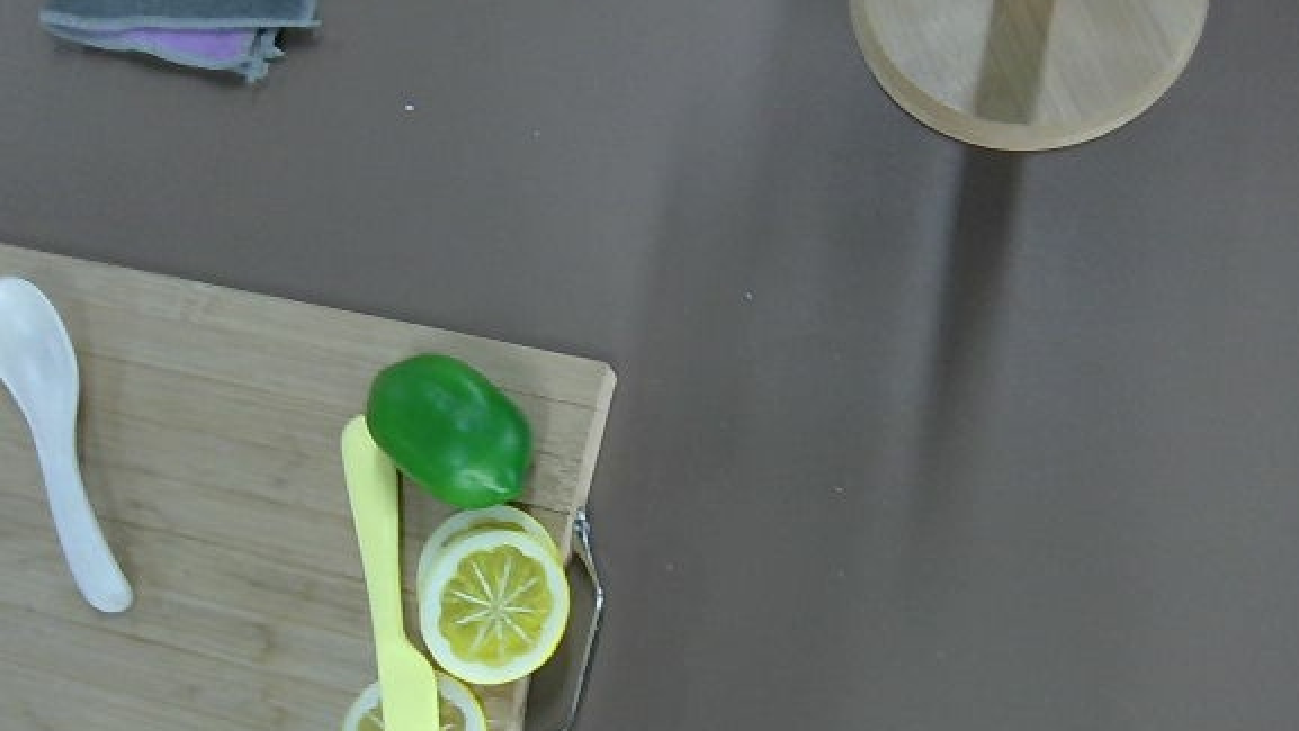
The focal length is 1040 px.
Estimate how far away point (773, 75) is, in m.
0.457
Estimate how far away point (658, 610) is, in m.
0.421
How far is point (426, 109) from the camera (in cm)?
47.2
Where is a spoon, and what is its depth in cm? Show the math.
Position in the image: (37, 354)
Edge pixels: (16, 277), (95, 605)
Size in pixels = √((95 - 16)² + (605 - 277)²) = 337 px
Physical size ≈ 14.4 cm
Distance = focal length × physical size / size in pixels = 1040 × 14.4 / 337 = 44.4 cm
